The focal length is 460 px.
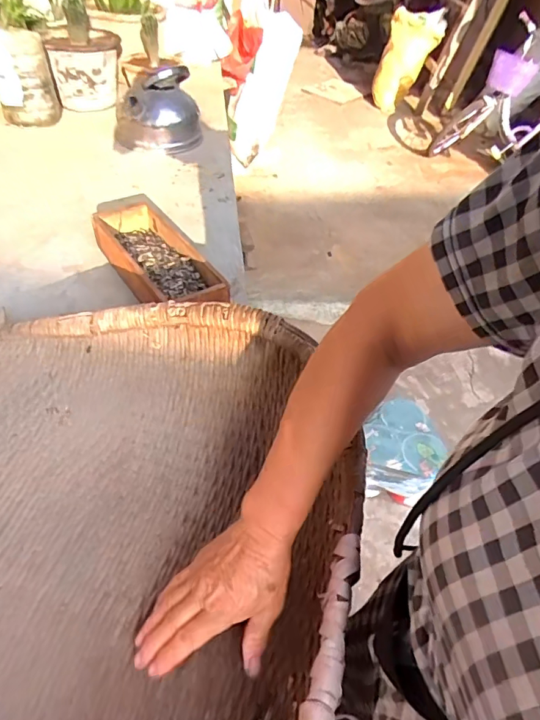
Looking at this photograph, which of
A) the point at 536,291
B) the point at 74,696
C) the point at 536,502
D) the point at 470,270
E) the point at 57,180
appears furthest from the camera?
the point at 57,180

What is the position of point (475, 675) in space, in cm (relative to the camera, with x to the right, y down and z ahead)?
(9.1, 14.0, 20.4)

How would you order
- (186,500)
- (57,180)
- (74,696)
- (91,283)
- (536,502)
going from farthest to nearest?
(57,180) > (91,283) > (186,500) > (74,696) > (536,502)

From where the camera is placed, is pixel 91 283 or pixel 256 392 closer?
pixel 256 392

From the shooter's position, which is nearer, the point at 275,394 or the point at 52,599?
the point at 52,599

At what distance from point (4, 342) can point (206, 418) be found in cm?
29.7

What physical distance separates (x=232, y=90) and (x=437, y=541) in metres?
2.33

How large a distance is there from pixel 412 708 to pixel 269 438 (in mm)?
334

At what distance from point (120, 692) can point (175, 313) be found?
0.39 meters

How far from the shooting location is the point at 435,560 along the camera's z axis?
23.8cm

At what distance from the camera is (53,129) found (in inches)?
45.82

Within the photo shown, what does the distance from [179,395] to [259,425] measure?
112mm

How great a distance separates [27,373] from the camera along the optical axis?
607mm

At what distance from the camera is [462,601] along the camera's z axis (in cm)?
21.6

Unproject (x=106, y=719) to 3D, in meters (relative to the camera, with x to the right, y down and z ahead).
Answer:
(-0.141, 0.310, 0.397)

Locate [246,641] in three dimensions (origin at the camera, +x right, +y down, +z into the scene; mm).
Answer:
(-21, 246, 403)

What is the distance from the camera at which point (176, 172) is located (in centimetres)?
113.1

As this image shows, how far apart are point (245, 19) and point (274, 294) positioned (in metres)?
1.31

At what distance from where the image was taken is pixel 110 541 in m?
0.50

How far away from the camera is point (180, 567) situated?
1.620 feet

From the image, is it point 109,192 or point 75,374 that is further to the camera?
point 109,192

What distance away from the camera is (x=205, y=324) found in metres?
0.57

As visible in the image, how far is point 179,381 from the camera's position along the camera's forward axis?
605mm
